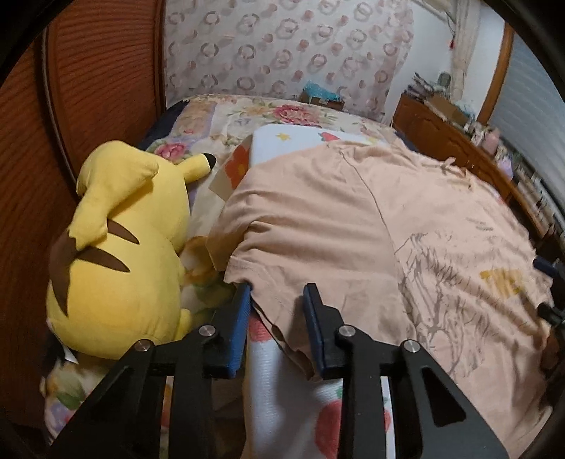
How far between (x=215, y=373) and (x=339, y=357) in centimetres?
4.4

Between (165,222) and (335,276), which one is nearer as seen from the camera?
(335,276)

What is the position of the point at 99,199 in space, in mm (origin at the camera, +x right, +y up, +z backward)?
(-234, 51, -214)

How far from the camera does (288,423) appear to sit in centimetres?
8.0

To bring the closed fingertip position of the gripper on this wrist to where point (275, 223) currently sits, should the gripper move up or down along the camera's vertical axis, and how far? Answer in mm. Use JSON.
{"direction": "up", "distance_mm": 45}

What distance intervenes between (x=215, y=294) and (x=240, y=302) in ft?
0.90

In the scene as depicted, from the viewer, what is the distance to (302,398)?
8.9cm

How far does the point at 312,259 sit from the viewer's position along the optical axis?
0.14 metres

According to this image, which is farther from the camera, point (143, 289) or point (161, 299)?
point (161, 299)

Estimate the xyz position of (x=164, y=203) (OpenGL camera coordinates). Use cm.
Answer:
(-18.7, 5.7, -32.8)

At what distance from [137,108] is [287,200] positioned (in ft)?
2.89

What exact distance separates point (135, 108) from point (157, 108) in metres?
0.23

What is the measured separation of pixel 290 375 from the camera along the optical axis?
97 millimetres

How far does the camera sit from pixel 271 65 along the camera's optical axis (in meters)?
1.40

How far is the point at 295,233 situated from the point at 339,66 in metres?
2.02

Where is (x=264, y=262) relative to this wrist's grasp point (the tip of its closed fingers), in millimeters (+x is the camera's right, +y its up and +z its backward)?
(-7, 20, -6)

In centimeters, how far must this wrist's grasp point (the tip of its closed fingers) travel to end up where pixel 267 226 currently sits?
4.8

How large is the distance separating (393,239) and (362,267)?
0.154ft

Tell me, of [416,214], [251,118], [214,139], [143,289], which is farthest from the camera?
[251,118]

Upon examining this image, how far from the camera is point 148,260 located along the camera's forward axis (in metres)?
0.26

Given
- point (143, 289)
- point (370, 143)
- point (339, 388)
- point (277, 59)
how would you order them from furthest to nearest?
point (277, 59) → point (370, 143) → point (143, 289) → point (339, 388)

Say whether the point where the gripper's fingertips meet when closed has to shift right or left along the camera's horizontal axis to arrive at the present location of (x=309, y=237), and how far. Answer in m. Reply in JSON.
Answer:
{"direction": "right", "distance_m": 0.024}

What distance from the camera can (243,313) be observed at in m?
0.10

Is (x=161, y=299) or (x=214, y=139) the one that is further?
(x=214, y=139)

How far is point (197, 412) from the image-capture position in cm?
4.2

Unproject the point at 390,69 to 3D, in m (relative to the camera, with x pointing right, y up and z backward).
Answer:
(1.053, 1.558, -1.351)

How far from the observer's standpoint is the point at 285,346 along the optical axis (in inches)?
4.17
